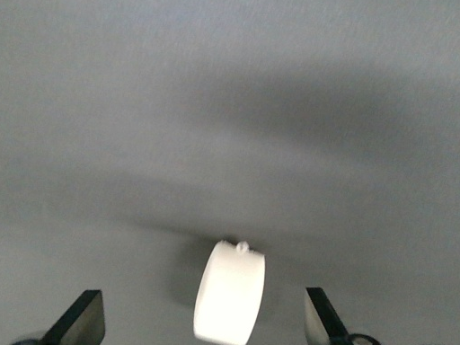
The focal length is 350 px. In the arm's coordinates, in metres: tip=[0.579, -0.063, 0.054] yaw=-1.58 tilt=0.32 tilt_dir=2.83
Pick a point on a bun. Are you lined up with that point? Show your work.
Bun: at (230, 295)
Spot straight below the gripper: (217, 254)
Gap right in the picture ~ 0.008 m
Gap up in the picture ~ -0.018 m
Picture right, in the arm's axes = (cos(yaw), sin(yaw)) = (cos(-1.58), sin(-1.58)) = (-0.009, -1.000)
Picture up, in the arm's axes = (-sin(yaw), cos(yaw)) = (1.000, -0.009)
Move = gap right * picture right + gap up * picture up = 0.008 * (-0.009, -1.000) + (-0.018) * (1.000, -0.009) = (-0.018, -0.008) m
Target = tip + move = (0.579, -0.063) + (-0.018, -0.008) = (0.561, -0.071) m
Length of the move = sqrt((-0.018)**2 + (-0.008)**2) = 0.01970 m
Lined up (within 0.02 m)? 0.01970 < 0.02, so yes
